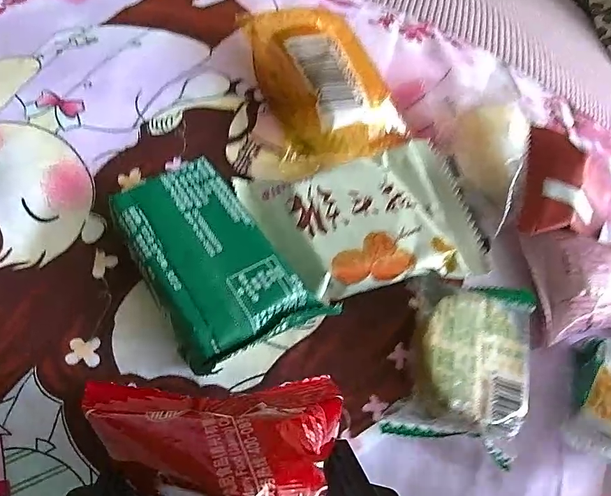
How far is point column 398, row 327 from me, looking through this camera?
~16.8 centimeters

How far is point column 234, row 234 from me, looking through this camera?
~14.4 centimeters

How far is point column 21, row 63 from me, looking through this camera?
~18.9 centimeters

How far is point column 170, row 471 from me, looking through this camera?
~7.8 centimeters

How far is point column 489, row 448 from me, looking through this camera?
~14.2 centimeters

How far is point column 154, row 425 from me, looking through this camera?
~8.0 centimeters

